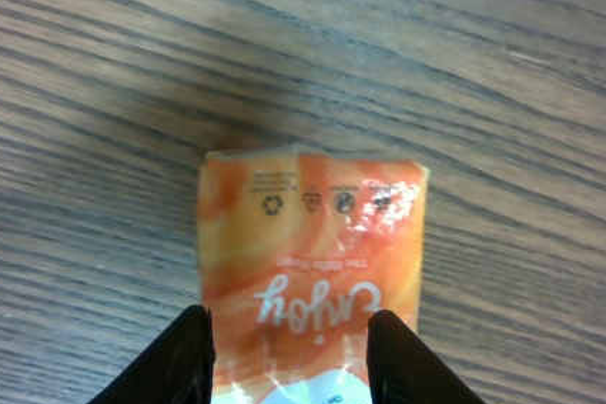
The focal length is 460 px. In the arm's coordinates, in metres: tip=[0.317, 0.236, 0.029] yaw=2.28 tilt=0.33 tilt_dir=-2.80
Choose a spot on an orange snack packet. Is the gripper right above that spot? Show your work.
Orange snack packet: pixel (310, 216)
Spot straight below the gripper: (290, 314)
Offset right in the picture ≈ 0.005 m
Offset up in the picture ≈ 0.022 m
Picture right, in the arm's axes = (cos(yaw), sin(yaw)) = (cos(2.28), sin(2.28)) = (-0.651, 0.759)
Picture up, in the arm's axes = (-sin(yaw), cos(yaw)) = (-0.759, -0.651)
Move = offset right × picture right + offset up × picture up = 0.005 × (-0.651, 0.759) + 0.022 × (-0.759, -0.651) = (-0.020, -0.011) m
New position = tip + move = (0.317, 0.236) + (-0.020, -0.011) = (0.297, 0.225) m
Length of the move = √((-0.020)² + (-0.011)²) = 0.023 m
Lined up (within 0.02 m)? 0.023 ≥ 0.02, so no
